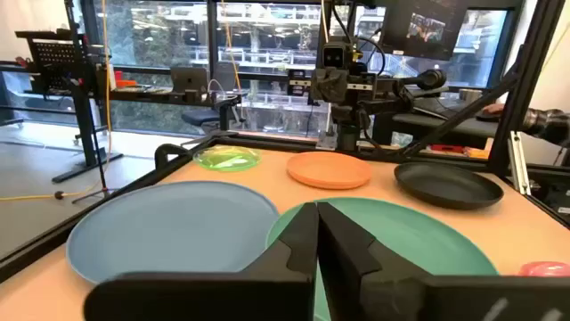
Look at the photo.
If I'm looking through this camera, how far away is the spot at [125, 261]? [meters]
0.330 meters
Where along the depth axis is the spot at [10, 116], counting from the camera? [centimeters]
344.6 centimeters
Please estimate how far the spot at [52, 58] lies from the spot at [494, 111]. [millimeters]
2578 millimeters
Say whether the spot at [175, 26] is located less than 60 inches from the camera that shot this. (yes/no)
no
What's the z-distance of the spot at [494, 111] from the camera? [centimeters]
97.2 centimeters
